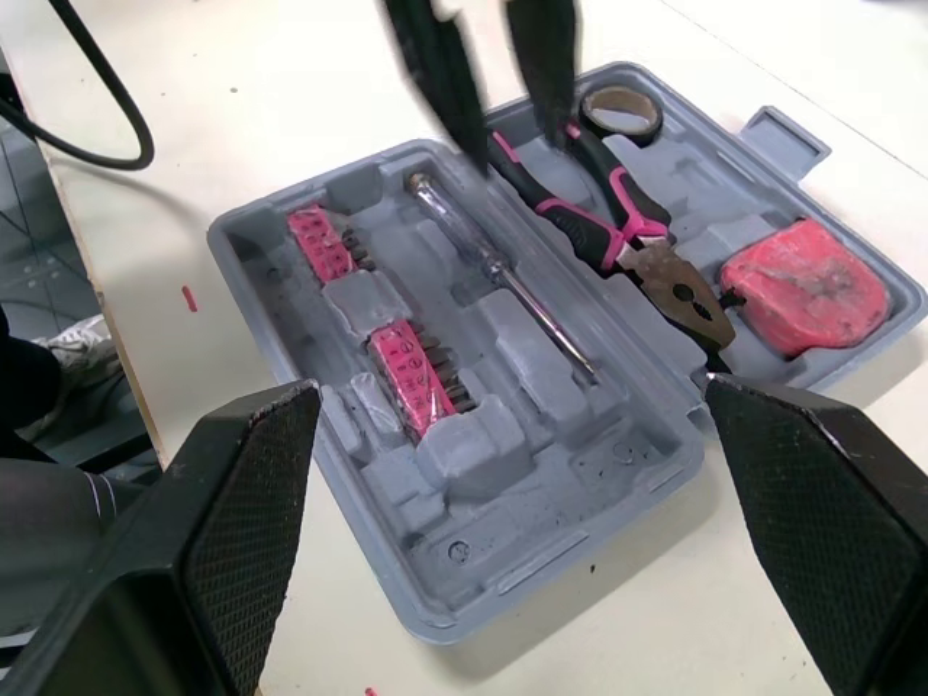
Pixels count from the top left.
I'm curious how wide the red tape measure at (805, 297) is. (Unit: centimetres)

Probably around 5.8 centimetres.

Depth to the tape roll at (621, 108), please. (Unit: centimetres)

Somewhere near 30.7 centimetres.

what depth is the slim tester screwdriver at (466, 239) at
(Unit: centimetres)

Close to 26.1 centimetres.

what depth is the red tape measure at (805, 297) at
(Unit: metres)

0.229 metres from the camera.

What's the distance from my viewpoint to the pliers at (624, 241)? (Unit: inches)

10.0 inches.

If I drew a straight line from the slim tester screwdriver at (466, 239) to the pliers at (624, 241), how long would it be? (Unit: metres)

0.071 metres

